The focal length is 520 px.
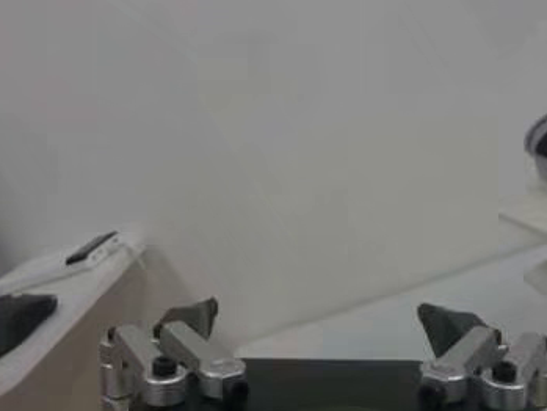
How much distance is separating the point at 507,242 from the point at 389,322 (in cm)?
20.6

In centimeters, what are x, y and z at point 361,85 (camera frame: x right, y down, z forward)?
(11.6, -15.8, 67.0)

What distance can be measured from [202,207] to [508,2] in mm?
486

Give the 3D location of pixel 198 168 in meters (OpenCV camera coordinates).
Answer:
(-0.104, -0.052, 0.725)

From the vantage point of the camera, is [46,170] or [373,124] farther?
[46,170]

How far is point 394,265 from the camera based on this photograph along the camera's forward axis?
73.2 centimetres

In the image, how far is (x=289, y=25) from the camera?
659 millimetres

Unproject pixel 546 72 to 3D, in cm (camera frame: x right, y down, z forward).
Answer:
(35.2, -17.1, 63.9)

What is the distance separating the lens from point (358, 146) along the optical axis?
27.27 inches

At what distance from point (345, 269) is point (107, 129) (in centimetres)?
38.8

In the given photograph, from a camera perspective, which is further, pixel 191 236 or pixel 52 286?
pixel 191 236

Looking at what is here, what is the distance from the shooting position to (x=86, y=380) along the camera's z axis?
0.835 metres

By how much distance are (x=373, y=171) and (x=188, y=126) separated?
0.856 ft

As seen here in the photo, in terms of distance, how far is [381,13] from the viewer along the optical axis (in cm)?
64.2

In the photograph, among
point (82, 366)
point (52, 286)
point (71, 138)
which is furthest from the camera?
point (82, 366)

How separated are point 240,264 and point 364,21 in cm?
37.6

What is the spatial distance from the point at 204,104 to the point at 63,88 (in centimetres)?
19.8

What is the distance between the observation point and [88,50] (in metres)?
0.698

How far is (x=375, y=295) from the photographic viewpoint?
2.442 feet

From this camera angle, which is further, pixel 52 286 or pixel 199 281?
pixel 199 281

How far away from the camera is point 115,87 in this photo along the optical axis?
707 mm

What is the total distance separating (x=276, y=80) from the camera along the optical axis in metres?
0.681

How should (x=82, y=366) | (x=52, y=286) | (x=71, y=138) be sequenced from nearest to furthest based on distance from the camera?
(x=52, y=286) → (x=71, y=138) → (x=82, y=366)
